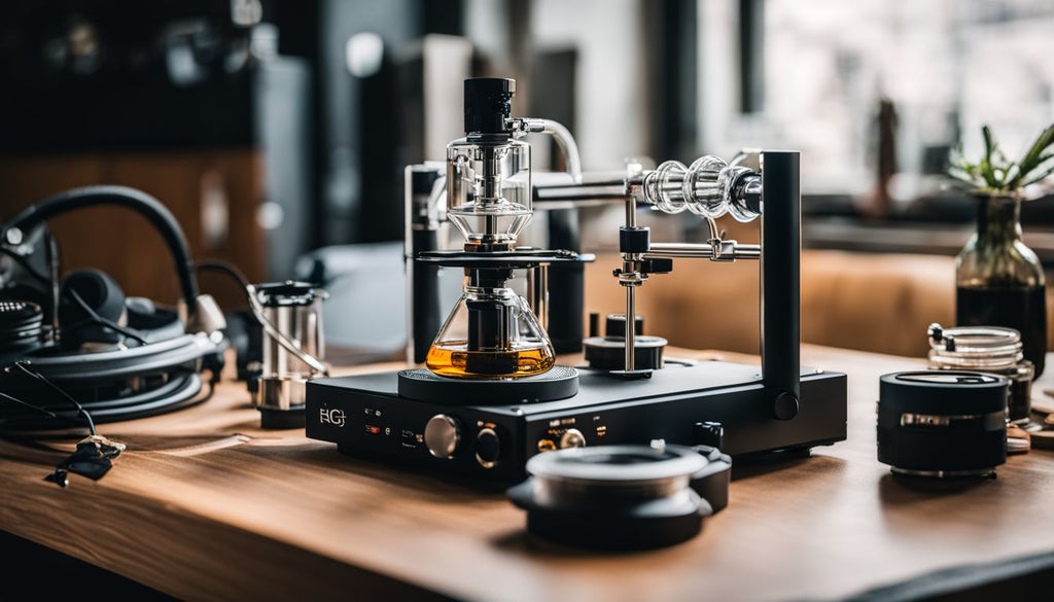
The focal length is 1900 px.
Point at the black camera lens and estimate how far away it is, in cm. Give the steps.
Position in the image: (942, 423)
Opposite edges: (878, 422), (1006, 423)
Apparent size = √((1006 − 878)² + (423 − 422)²) = 128 px
True size ≈ 8.2 cm
Distance = focal length × true size ÷ apparent size = 1900 × 8.2 ÷ 128 = 121.7 cm
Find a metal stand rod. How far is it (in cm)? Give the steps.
Position in the image: (699, 251)
Opposite edges: (645, 253), (760, 252)
Apparent size = √((760 − 645)² + (253 − 252)²) = 115 px
True size ≈ 8.0 cm
Distance = focal length × true size ÷ apparent size = 1900 × 8.0 ÷ 115 = 132.2 cm
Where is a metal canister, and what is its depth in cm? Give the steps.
Position in the image: (290, 352)
Opposite edges: (281, 427), (295, 282)
Apparent size = √((295 − 281)² + (427 − 282)²) = 146 px
True size ≈ 11.6 cm
Distance = focal length × true size ÷ apparent size = 1900 × 11.6 ÷ 146 = 151.0 cm
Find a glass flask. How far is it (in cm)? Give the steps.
Position in the image: (1004, 277)
Opposite edges: (982, 196), (1038, 377)
Apparent size = √((1038 − 982)² + (377 − 196)²) = 189 px
True size ≈ 16.2 cm
Distance = focal length × true size ÷ apparent size = 1900 × 16.2 ÷ 189 = 162.9 cm
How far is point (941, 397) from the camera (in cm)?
121.0
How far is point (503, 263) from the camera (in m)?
1.237
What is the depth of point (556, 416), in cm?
118.6
